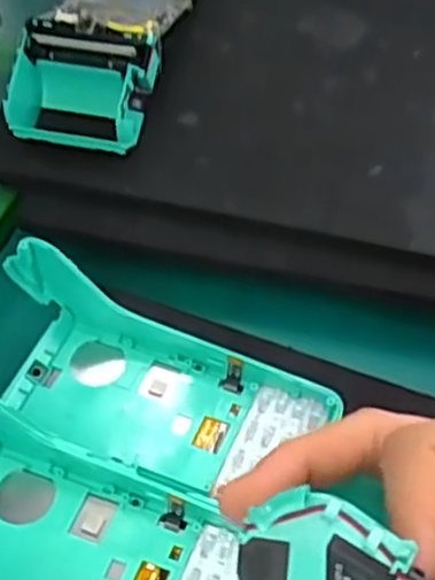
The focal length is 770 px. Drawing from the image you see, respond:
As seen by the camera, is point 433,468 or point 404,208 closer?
point 433,468

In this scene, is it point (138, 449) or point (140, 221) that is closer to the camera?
point (138, 449)

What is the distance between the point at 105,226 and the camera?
0.41 metres

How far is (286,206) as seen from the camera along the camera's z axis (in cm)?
39.9

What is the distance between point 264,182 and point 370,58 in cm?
12.1

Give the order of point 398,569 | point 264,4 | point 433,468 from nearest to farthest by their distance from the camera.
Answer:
point 398,569, point 433,468, point 264,4

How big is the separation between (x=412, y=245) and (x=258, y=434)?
0.405 feet

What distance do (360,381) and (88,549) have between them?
15.4 centimetres

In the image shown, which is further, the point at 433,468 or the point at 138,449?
the point at 138,449

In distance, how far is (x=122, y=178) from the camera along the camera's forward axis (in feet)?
1.36

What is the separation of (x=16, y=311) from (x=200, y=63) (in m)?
0.18

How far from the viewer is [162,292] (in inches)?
16.55

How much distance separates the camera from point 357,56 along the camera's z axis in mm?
473

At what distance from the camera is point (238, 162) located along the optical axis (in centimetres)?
41.7

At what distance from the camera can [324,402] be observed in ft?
1.15

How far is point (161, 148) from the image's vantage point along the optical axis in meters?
0.42

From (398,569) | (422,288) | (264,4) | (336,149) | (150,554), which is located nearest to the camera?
(398,569)

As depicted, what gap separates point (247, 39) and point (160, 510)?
296 mm

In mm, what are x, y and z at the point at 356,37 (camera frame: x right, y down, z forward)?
(86, -153, 488)

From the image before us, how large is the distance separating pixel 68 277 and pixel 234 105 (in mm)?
145

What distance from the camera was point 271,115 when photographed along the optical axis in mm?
442

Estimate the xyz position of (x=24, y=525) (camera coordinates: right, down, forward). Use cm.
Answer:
(-8.4, 10.3, 32.8)

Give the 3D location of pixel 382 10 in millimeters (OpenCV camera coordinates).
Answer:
(105, -174, 503)
